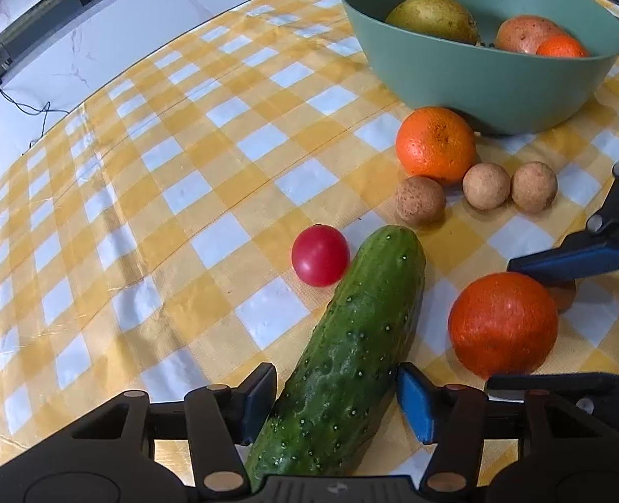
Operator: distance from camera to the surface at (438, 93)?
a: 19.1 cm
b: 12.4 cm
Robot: a: 19.1 cm
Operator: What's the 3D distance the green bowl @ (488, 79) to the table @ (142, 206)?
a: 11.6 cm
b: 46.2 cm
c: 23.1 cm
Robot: c: 23.1 cm
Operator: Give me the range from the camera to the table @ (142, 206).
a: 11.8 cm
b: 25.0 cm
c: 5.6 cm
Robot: b: 25.0 cm
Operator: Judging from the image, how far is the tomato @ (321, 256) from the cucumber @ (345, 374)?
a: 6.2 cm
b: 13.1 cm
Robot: a: 6.2 cm
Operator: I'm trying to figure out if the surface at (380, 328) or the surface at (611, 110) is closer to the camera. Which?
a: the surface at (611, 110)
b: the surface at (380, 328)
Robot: b: the surface at (380, 328)
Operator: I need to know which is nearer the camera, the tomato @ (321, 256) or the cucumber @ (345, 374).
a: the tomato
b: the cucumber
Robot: b: the cucumber
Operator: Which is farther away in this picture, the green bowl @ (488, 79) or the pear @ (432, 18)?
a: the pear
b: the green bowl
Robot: a: the pear
